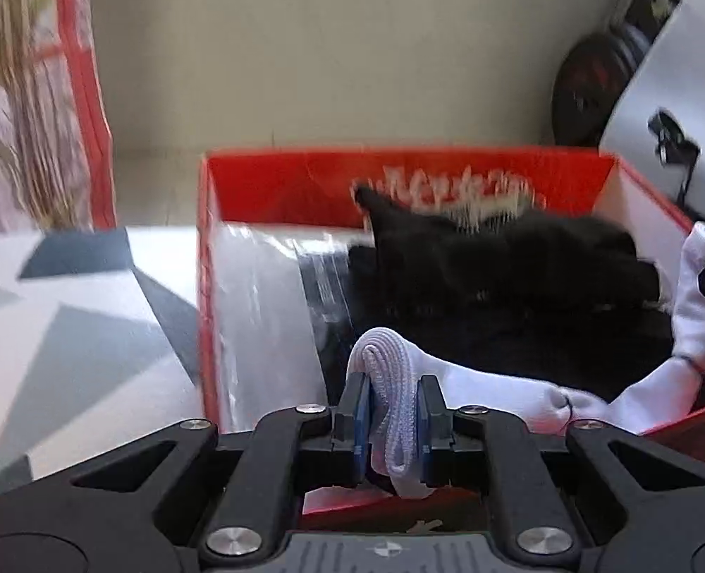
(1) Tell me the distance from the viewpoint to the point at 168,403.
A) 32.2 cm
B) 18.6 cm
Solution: A
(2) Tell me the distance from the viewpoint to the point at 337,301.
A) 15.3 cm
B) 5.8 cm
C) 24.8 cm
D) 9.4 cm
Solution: C
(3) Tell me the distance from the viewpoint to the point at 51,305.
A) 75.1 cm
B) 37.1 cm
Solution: B
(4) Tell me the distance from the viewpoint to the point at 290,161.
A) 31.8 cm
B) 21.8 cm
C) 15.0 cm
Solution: A
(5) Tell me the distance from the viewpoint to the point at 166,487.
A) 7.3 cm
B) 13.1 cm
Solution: A
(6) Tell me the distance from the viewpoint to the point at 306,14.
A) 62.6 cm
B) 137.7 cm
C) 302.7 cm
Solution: B
